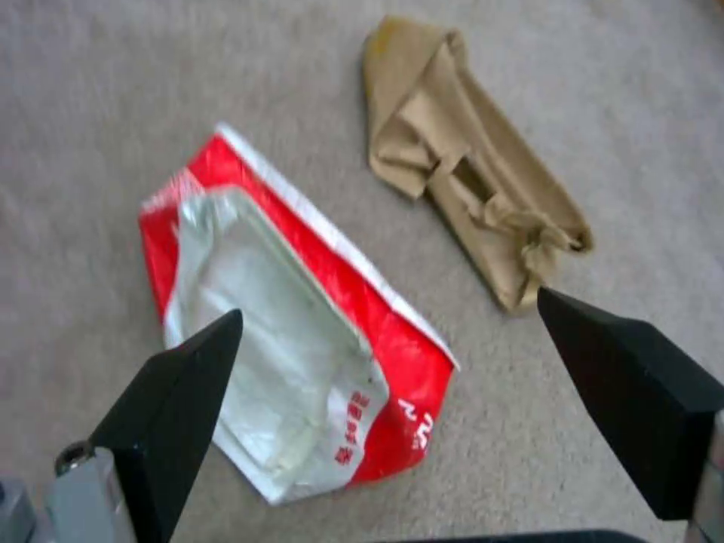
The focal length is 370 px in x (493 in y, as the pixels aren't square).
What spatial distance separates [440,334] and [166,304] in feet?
0.494

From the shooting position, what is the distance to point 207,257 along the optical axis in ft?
0.489

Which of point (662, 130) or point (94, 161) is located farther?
point (662, 130)

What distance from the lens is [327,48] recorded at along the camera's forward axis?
0.268 meters

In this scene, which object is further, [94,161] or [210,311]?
[94,161]

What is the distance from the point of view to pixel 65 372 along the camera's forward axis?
14.7 cm

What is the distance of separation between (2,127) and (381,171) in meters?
0.192

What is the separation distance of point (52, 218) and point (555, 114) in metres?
0.407

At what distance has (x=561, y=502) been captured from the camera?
0.224 meters

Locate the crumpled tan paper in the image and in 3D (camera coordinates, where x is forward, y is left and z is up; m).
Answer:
[468,167], at (0.240, -0.069, 0.049)

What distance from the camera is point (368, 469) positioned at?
16.5cm

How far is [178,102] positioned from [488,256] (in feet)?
0.661

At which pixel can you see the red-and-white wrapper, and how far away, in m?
(302, 331), 0.158 m

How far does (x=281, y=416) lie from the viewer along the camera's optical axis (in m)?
0.157

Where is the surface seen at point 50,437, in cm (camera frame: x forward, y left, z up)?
(13.9, 11.8, -4.8)

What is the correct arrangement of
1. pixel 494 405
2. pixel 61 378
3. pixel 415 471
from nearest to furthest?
pixel 61 378 → pixel 415 471 → pixel 494 405

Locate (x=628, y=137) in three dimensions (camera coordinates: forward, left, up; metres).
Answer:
(0.427, -0.311, 0.114)

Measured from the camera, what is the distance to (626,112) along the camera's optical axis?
44.6 cm

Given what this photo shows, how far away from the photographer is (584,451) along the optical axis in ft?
0.804
